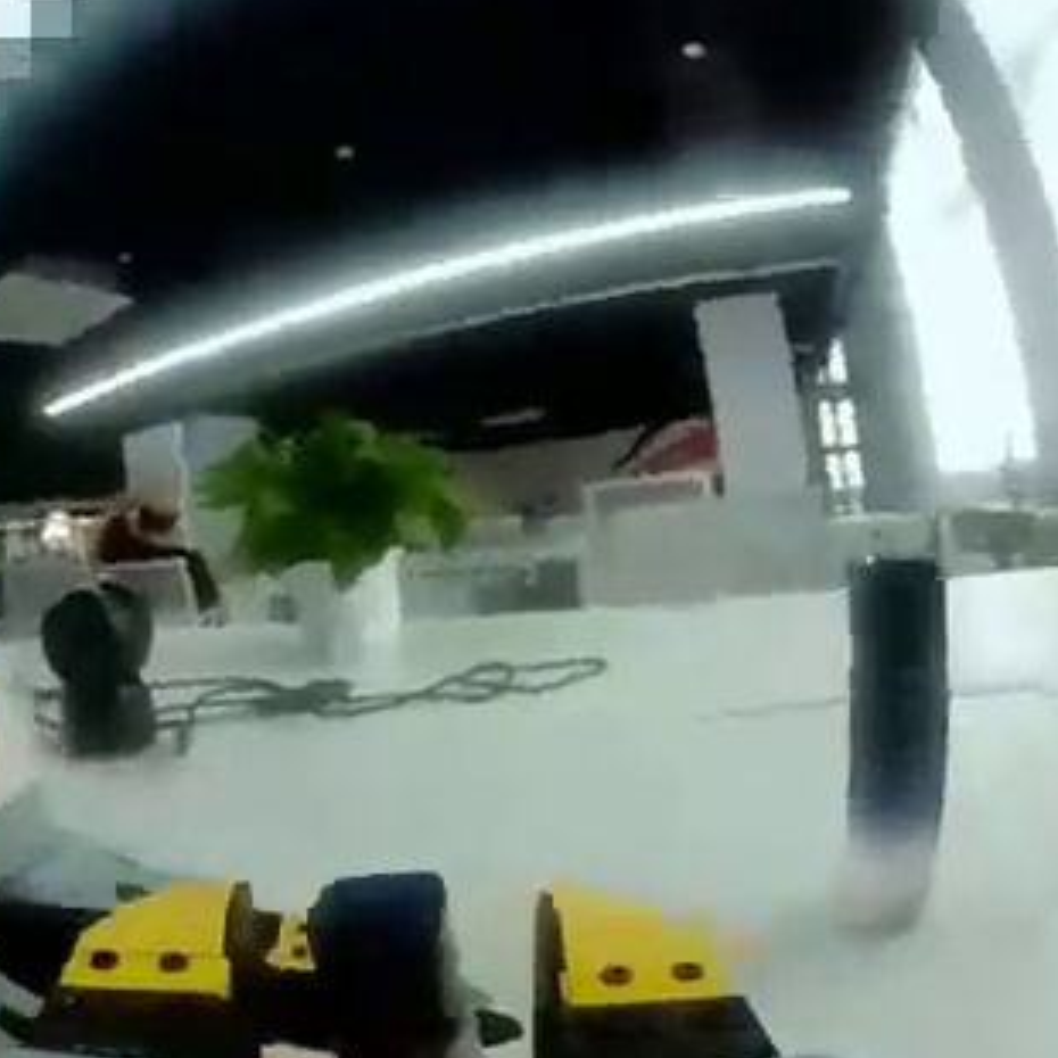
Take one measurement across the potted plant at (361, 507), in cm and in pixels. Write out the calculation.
True size ≈ 25.4 cm
Opposite edges: (277, 575), (435, 449)
Size in the image = sqrt((435 - 277)^2 + (575 - 449)^2) = 202 px
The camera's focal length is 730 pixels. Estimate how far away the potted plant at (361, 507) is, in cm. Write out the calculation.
Distance = focal length * true size / size in the image = 730 * 25.4 / 202 = 91.8 cm
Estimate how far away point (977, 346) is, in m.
2.41
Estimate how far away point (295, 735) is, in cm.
56.8
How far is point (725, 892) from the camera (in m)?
0.24
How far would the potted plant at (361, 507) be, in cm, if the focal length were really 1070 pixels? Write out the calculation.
Distance = focal length * true size / size in the image = 1070 * 25.4 / 202 = 134.5 cm
